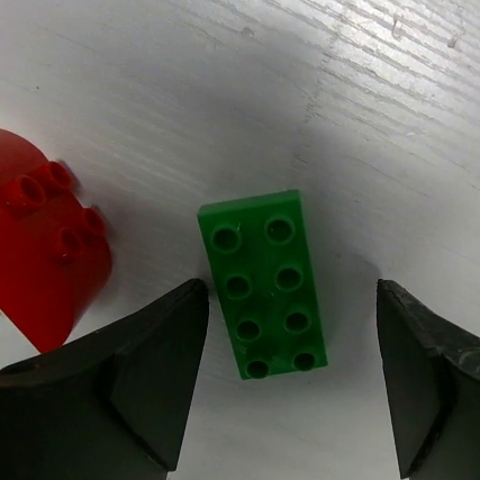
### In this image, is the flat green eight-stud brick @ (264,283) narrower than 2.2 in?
Yes.

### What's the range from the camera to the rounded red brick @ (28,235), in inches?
It's about 4.4 in away.

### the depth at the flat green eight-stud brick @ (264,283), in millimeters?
About 141 mm from the camera.

